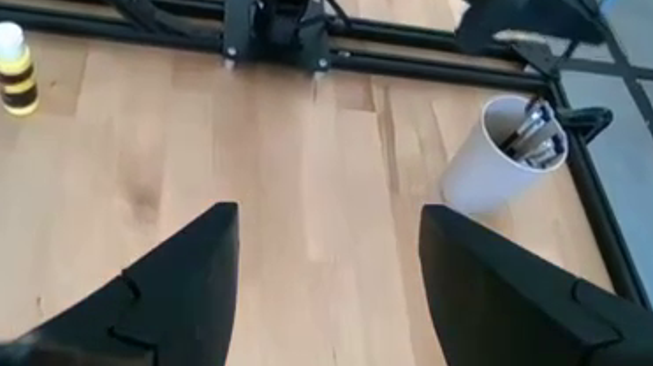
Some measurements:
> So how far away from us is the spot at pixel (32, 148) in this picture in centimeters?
52.6 cm
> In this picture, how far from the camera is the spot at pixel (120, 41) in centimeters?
61.6 cm
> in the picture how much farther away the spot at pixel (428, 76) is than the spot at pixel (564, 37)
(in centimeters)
29.0 cm
